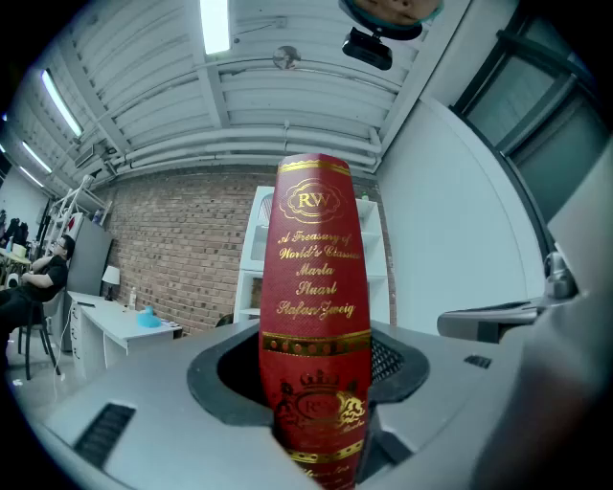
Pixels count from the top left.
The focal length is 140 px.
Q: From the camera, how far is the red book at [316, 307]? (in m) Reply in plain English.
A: About 0.070 m.
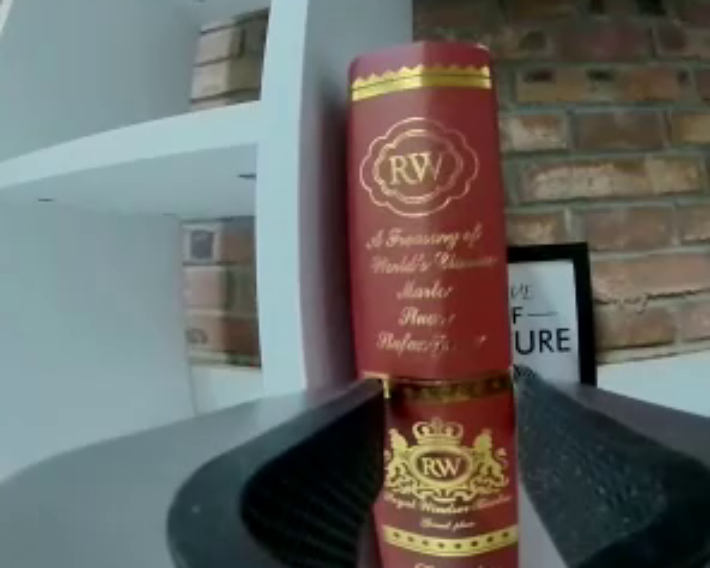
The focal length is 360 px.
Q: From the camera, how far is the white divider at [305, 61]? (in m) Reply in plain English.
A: About 0.105 m.
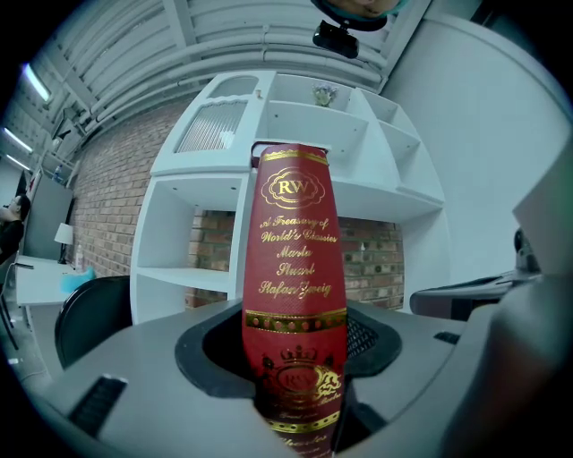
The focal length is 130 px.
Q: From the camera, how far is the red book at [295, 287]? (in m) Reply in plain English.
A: About 0.070 m.
